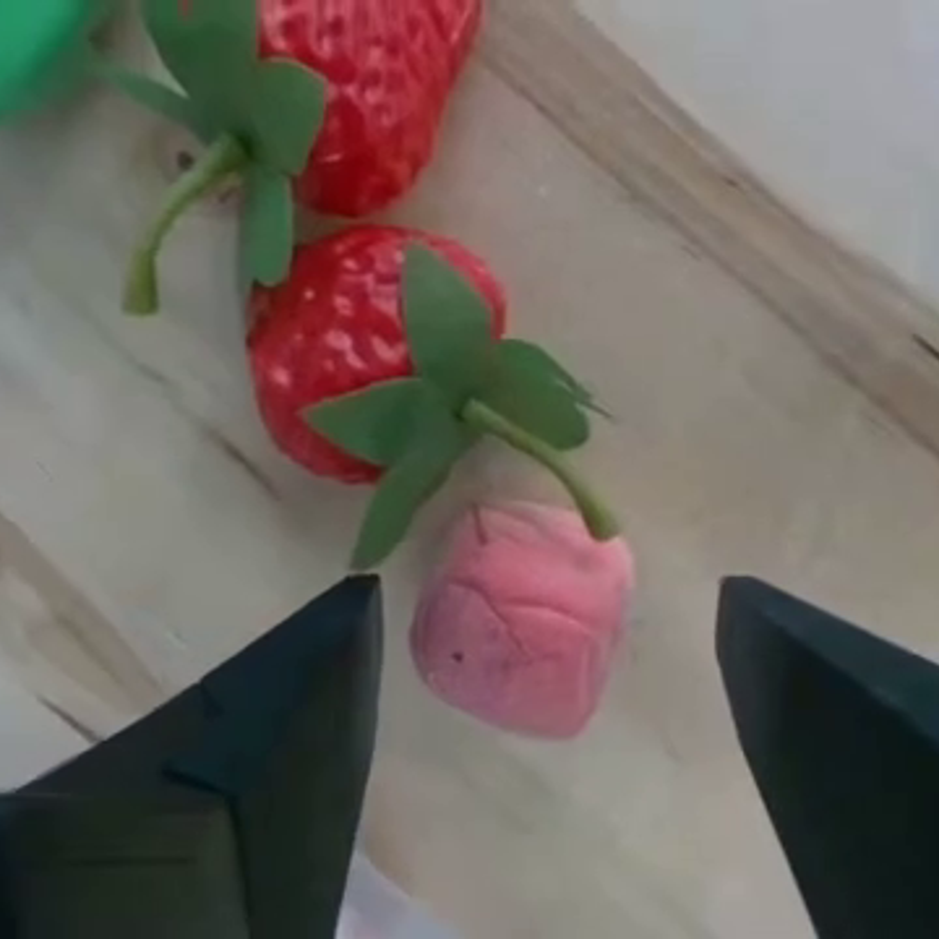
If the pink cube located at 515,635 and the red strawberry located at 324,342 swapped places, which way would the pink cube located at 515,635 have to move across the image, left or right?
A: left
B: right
A
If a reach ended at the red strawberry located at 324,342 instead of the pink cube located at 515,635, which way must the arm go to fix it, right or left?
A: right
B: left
A
